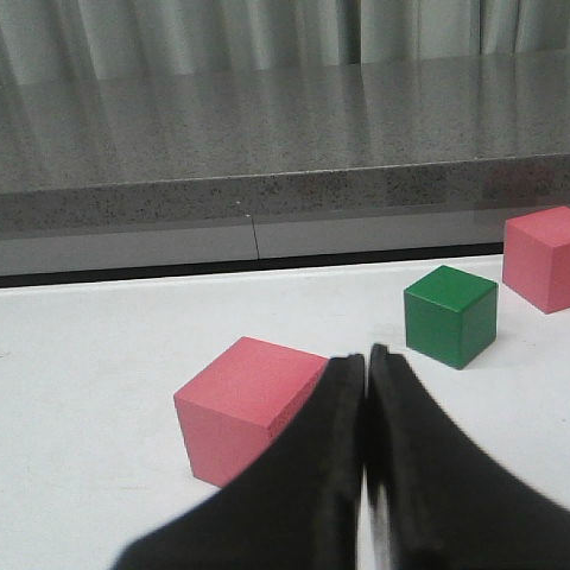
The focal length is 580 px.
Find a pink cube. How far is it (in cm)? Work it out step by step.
Position in the image: (240, 405)
Opposite edges: (187, 450), (300, 350)
Size in the image = sqrt((300 - 187)^2 + (450 - 350)^2) = 151 px
Physical size ≈ 8.0 cm
Distance = focal length * physical size / size in the image = 580 * 8.0 / 151 = 30.7 cm
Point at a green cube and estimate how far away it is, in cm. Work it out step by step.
Position in the image: (450, 314)
Opposite edges: (447, 364), (452, 267)
Size in the image = sqrt((452 - 447)^2 + (364 - 267)^2) = 97 px
Physical size ≈ 7.0 cm
Distance = focal length * physical size / size in the image = 580 * 7.0 / 97 = 41.9 cm
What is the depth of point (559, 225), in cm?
46.0
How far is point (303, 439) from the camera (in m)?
0.085
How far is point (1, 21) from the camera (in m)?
0.987
